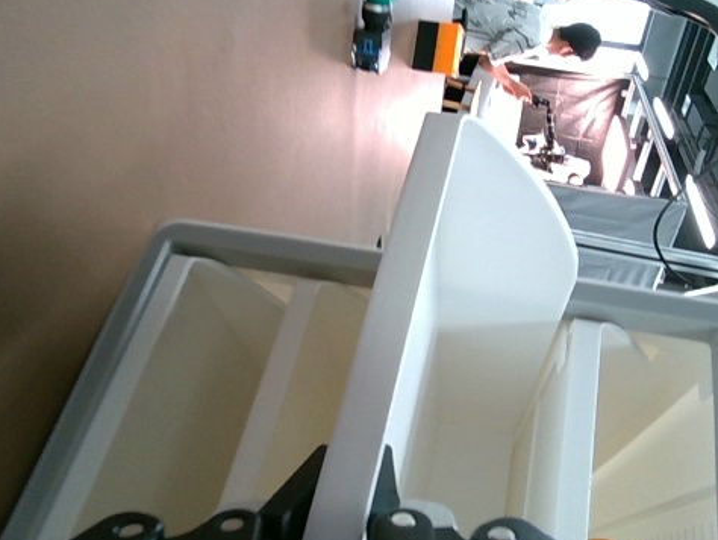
How far is the surface at <108, 423> from where the picture was taken? Report lengths in centimetres.

Roughly 26.4cm from the viewpoint.

Please give distance of the surface at <261, 204> from the surface at <299, 396>. Report lengths in centimetres.

That's roughly 19.9cm.

What is the depth value of the surface at <673, 439>? Report lengths in centimetres.

Close to 29.9cm.

What's the length of the vector from the surface at <108, 423> to the surface at <341, 407>? Report lengths in centimetres.

It's about 16.8cm.

